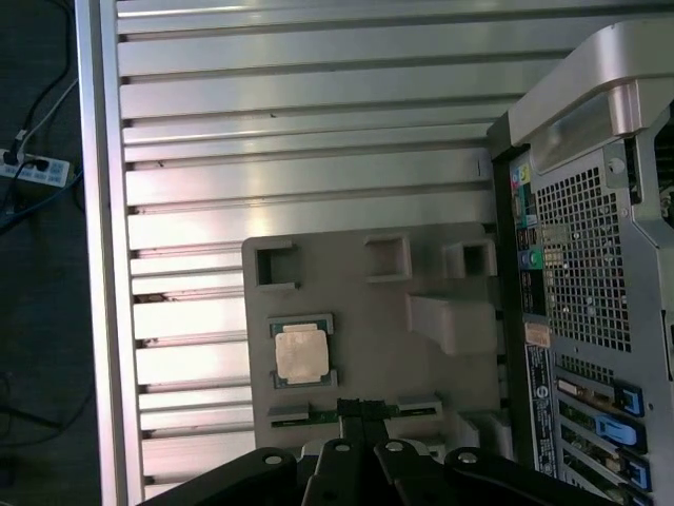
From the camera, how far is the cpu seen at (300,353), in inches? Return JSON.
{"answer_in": 13.7}
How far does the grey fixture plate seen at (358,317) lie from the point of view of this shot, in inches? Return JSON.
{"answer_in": 14.4}
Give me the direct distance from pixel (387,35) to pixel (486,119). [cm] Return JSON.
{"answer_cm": 12.0}
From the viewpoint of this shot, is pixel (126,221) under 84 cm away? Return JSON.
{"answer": true}
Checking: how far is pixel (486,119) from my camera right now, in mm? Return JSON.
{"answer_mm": 381}
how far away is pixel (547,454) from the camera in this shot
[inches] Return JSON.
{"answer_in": 13.9}
